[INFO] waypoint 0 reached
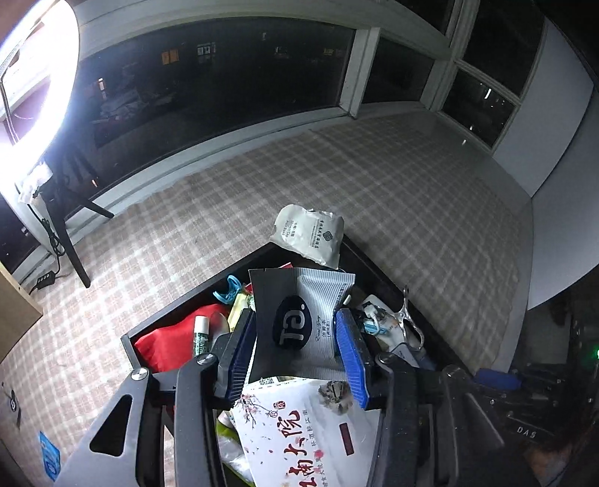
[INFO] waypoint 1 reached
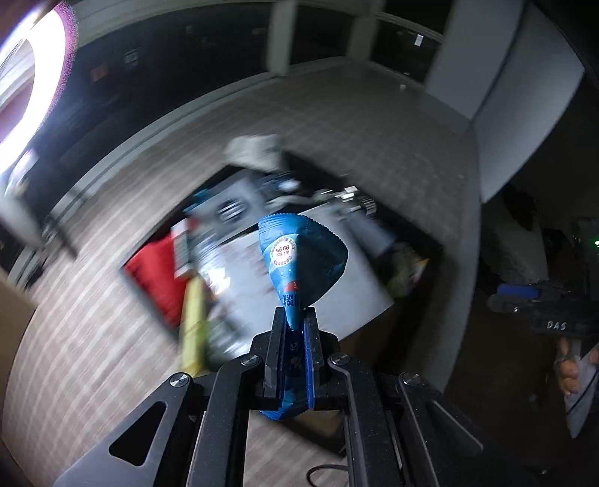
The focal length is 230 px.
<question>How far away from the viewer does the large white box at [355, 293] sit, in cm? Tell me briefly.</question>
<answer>The large white box at [355, 293] sits about 20.8 cm away.</answer>
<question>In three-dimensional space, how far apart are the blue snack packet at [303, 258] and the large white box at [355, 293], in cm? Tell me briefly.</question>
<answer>Roughly 11.6 cm.</answer>
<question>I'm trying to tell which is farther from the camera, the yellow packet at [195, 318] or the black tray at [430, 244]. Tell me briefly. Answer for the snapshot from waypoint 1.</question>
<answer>The black tray is farther.</answer>
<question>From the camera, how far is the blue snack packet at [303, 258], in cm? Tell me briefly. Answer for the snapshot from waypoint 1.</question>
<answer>Roughly 11.2 cm.</answer>
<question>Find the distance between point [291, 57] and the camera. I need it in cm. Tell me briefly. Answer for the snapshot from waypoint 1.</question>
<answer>The depth is 68.9 cm.</answer>
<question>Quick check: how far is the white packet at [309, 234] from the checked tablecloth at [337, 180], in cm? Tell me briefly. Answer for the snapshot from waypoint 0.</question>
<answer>Close to 23.0 cm.</answer>
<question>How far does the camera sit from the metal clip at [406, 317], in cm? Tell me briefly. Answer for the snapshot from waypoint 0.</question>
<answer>Roughly 25.9 cm from the viewpoint.</answer>
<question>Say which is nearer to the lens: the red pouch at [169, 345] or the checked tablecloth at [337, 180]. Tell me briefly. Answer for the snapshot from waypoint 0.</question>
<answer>The red pouch is closest.</answer>
